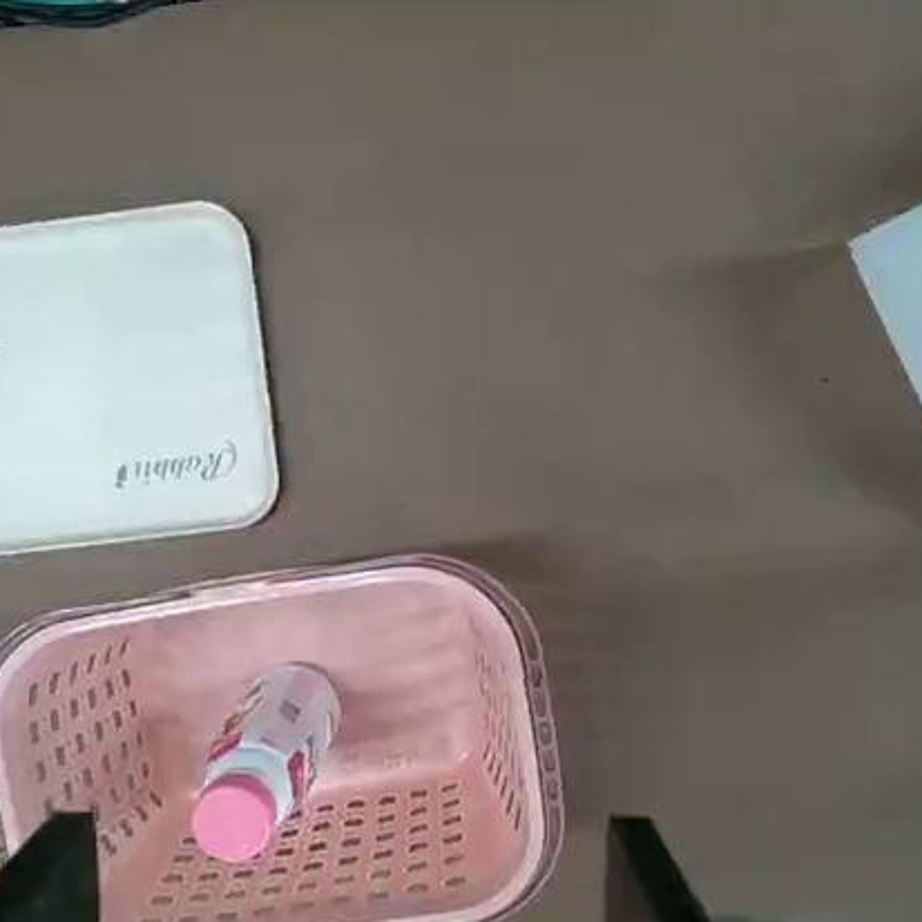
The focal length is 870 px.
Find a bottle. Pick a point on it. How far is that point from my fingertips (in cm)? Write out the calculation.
Where the fingertips would meet: at (357, 829), depth ≈ 15.6 cm
Bottle: at (262, 760), depth ≈ 44.2 cm
Forward = object depth − fingertip depth = 44.2 − 15.6 = 28.6 cm
Right of the fingertips ≈ -6.4 cm
Down from the fingertips ≈ 5.8 cm
Total distance = √(forward² + right² + down²) = √(28.6² + (-6.4)² + 5.8²) = 29.9 cm
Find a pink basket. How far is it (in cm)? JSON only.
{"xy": [427, 831], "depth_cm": 54.3}
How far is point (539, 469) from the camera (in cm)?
59.9
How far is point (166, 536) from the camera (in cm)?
60.8
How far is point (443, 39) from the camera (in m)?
0.573
